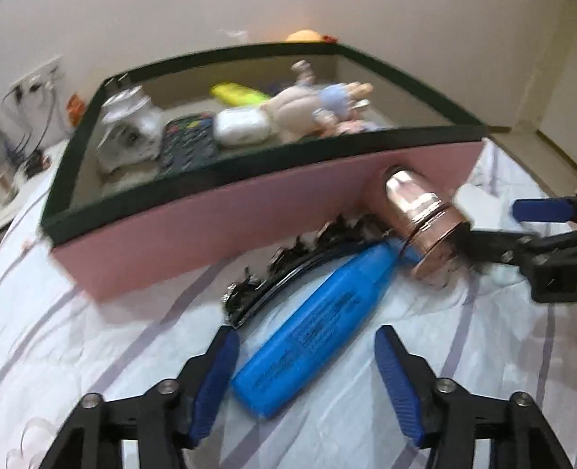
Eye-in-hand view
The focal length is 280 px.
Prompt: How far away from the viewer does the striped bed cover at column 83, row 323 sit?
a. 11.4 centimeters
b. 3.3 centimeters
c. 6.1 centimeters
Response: a. 11.4 centimeters

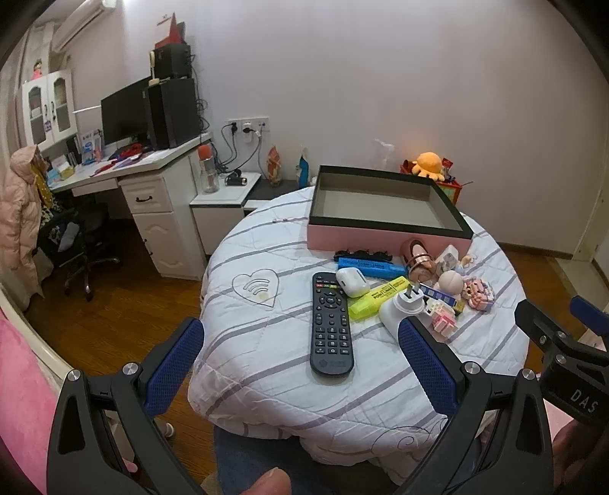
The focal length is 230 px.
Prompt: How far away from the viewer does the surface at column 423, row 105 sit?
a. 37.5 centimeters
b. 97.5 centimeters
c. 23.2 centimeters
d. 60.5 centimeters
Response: b. 97.5 centimeters

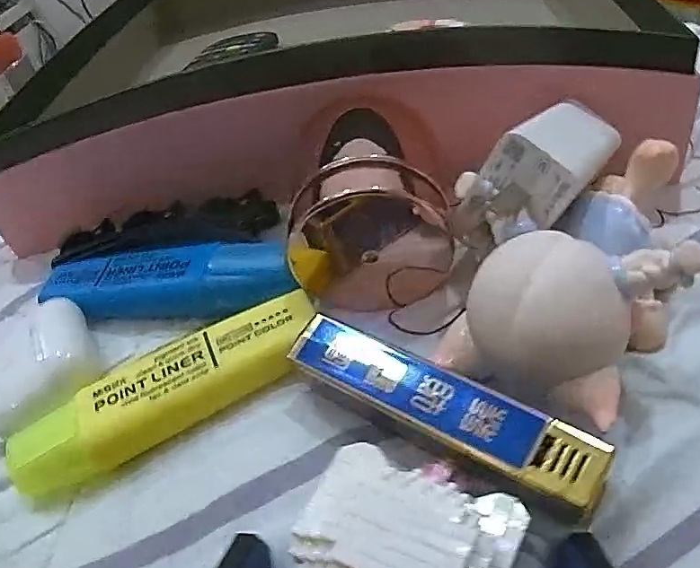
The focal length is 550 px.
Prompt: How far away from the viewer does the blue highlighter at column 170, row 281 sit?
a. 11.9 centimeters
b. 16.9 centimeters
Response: b. 16.9 centimeters

